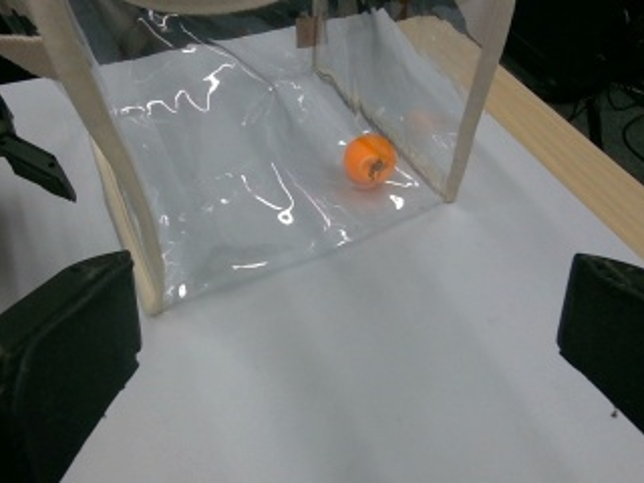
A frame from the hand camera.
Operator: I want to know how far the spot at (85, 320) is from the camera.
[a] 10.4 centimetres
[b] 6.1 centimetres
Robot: b
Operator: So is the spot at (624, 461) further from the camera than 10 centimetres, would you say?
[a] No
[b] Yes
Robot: b
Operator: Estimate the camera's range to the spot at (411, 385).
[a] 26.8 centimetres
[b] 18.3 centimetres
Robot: a
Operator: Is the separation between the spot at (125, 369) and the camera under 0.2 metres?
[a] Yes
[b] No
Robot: a
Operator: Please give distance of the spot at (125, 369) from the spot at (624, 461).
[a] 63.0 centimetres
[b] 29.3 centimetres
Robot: b
